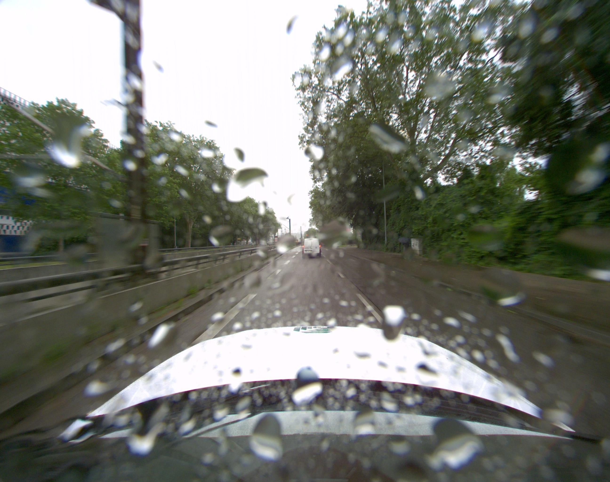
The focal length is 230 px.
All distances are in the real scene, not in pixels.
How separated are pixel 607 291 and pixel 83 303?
19254 millimetres

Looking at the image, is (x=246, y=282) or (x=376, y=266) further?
(x=376, y=266)

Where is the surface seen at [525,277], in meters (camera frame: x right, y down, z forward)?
(7.21, 1.26, 7.62)

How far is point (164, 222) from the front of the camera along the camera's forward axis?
32441mm

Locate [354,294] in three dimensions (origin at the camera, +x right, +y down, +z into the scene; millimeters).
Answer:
(1284, 1547, 6537)

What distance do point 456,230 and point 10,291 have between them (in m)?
20.7

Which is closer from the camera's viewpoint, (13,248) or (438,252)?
(438,252)

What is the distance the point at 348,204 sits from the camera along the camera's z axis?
2764 cm

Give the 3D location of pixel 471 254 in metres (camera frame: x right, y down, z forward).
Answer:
(8.71, 0.78, 12.22)

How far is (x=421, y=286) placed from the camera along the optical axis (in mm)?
7519

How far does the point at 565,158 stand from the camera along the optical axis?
7.77m

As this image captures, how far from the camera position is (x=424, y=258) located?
1552 centimetres

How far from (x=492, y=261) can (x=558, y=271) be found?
10.0 feet

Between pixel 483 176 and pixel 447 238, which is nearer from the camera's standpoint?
pixel 447 238

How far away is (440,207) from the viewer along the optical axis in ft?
48.6

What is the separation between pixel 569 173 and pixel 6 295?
20837 mm

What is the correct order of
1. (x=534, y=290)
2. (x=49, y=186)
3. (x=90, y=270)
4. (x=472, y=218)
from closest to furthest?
1. (x=534, y=290)
2. (x=90, y=270)
3. (x=472, y=218)
4. (x=49, y=186)

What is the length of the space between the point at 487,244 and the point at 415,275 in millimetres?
4239

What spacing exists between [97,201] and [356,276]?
32.8m

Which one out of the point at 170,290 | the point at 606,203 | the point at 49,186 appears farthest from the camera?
the point at 49,186

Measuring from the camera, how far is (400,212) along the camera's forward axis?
70.7 ft

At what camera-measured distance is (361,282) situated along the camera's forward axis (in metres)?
8.35

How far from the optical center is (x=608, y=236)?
6644 millimetres
